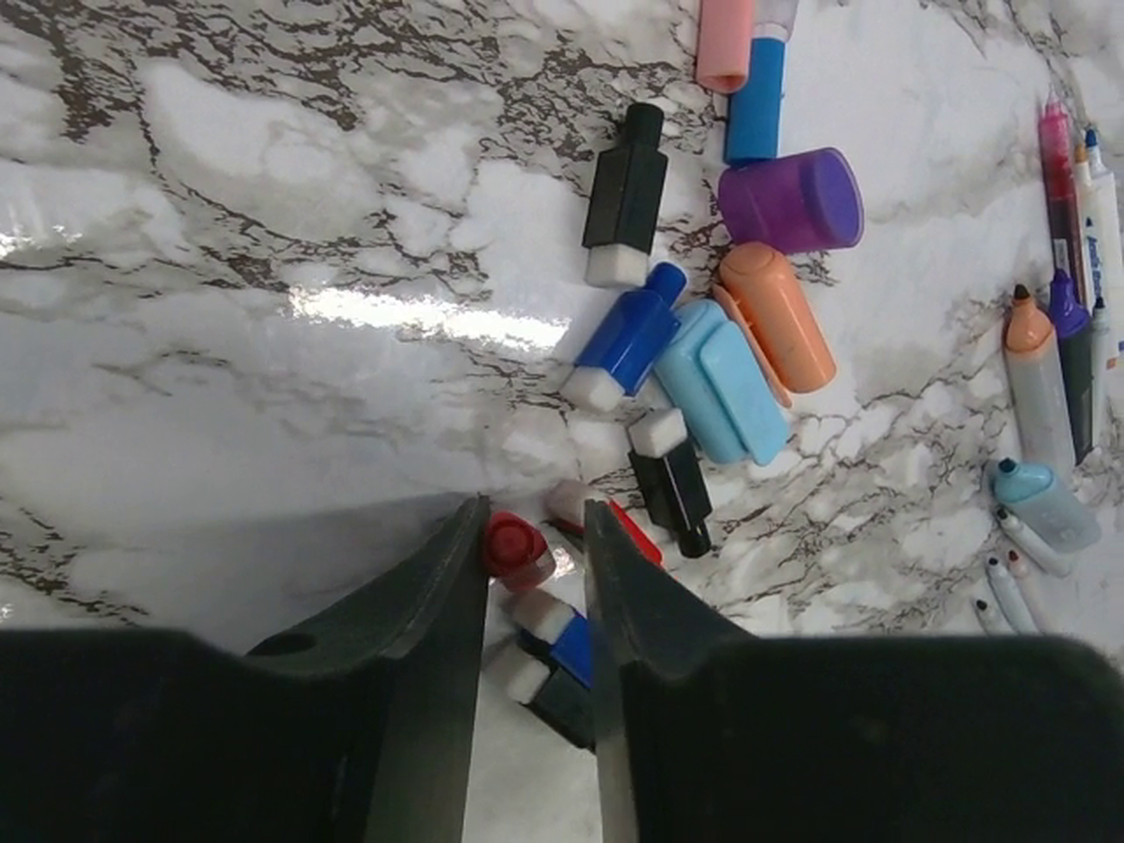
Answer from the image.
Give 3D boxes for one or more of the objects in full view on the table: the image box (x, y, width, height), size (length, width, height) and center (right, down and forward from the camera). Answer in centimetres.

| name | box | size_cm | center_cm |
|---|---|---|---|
| blue marker cap | [657, 300, 132, 165] | [4.5, 2.1, 1.8] | [3.7, -0.7, 17.7] |

